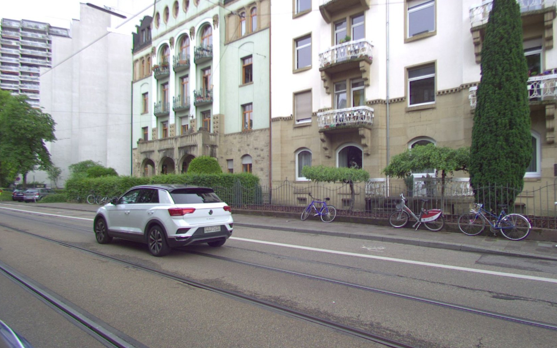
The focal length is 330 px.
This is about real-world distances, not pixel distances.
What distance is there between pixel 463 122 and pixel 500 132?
5882 mm

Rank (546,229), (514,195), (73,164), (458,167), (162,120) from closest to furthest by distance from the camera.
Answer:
(546,229)
(514,195)
(458,167)
(162,120)
(73,164)

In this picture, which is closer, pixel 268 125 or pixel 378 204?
pixel 378 204

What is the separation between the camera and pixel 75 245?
873 centimetres

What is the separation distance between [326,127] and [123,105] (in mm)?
31519

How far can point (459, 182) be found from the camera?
1359 cm

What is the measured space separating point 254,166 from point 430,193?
1319 centimetres

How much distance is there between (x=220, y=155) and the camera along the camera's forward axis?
2583 centimetres

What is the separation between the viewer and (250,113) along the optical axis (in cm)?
2483

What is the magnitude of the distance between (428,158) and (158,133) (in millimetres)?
26527

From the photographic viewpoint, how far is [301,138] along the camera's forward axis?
841 inches

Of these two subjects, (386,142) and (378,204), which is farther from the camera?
(386,142)

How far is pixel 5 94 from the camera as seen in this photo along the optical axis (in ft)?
165

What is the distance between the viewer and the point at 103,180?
26316 millimetres

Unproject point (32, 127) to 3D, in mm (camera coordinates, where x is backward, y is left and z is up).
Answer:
(-39222, 28257, 5164)

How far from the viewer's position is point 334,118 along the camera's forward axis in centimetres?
1807

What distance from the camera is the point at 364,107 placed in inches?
675

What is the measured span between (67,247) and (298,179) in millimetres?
14951

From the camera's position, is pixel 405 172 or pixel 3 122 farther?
pixel 3 122

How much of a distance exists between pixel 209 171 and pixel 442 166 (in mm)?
13473

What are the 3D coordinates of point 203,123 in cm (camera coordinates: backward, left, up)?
(-2790, 618, 404)

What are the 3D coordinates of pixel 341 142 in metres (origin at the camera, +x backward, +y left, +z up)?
(-19.03, -3.57, 1.74)

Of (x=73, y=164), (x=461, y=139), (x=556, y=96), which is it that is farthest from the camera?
(x=73, y=164)
